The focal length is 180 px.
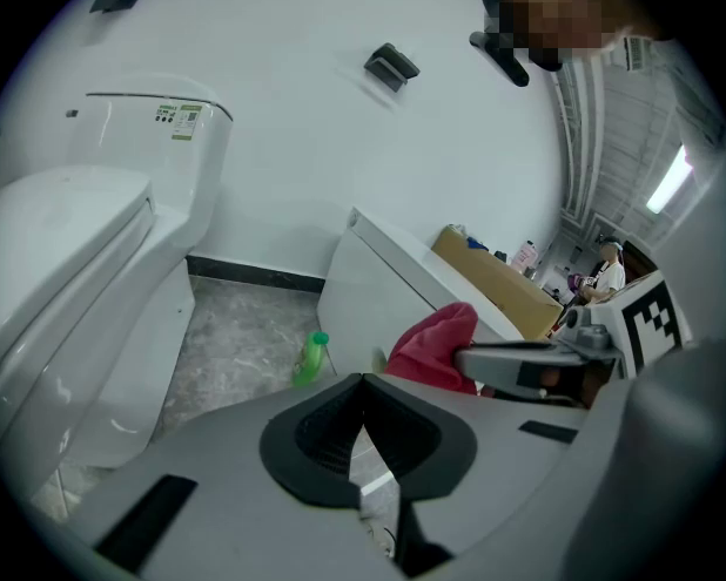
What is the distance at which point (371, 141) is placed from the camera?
0.586 meters

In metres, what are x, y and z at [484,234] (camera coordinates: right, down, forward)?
(1.032, -0.480, 1.305)

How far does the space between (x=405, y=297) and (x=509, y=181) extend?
152.6 centimetres

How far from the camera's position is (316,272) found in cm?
87.5

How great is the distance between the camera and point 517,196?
119.9cm

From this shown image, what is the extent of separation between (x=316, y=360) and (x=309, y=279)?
20.57 inches

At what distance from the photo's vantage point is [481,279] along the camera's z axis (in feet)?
2.742

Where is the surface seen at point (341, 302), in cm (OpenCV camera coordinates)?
(-7.6, 4.1, 61.4)

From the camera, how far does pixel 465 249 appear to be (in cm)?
91.7

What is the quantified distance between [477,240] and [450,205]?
552 millimetres

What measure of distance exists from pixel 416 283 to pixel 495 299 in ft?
2.269

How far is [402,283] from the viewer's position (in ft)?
1.273

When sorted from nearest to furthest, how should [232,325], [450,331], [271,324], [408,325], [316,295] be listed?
[450,331] < [408,325] < [232,325] < [271,324] < [316,295]

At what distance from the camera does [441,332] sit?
0.155m

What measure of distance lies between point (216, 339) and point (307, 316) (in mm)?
375

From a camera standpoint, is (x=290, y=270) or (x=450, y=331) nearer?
(x=450, y=331)

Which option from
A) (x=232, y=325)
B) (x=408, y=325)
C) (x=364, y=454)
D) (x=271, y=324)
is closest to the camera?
(x=408, y=325)

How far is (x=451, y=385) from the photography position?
14.0cm

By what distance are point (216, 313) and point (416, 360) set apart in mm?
684

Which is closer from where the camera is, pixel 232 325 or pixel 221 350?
pixel 221 350

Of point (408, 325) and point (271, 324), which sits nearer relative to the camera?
point (408, 325)

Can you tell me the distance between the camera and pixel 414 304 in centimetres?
36.0

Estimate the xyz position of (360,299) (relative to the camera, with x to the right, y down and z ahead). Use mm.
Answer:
(-9, 28, 520)
